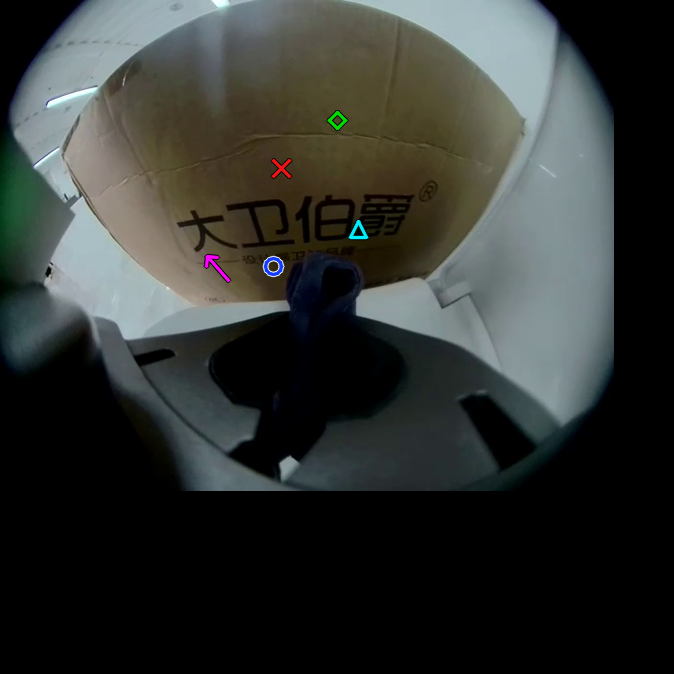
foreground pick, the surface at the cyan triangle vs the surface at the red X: surface at the red X
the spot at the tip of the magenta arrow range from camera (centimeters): 22.5
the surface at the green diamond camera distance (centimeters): 11.1
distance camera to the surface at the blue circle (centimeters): 26.0
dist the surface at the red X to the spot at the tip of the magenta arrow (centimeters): 20.2
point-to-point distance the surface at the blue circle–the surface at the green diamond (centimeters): 23.6
